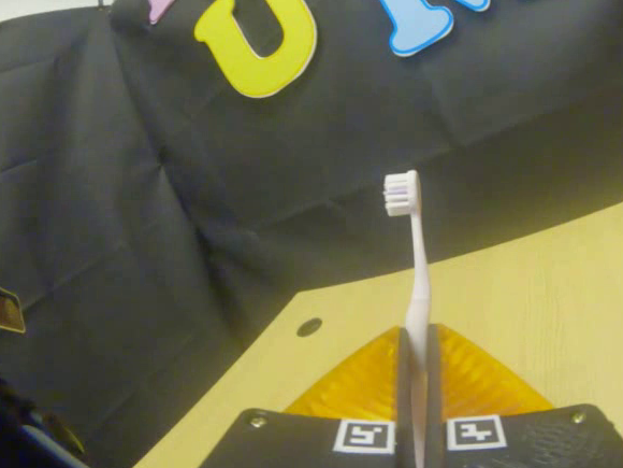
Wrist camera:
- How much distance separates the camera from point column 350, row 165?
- approx. 65 centimetres
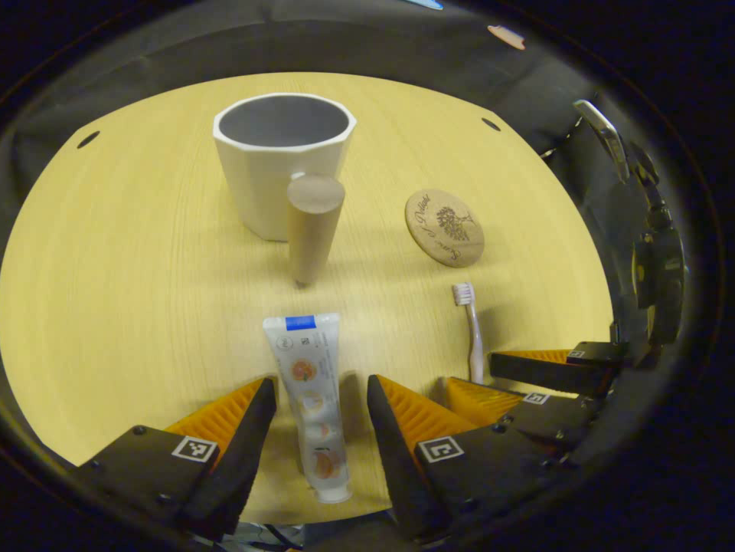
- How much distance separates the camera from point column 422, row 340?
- approx. 19 centimetres
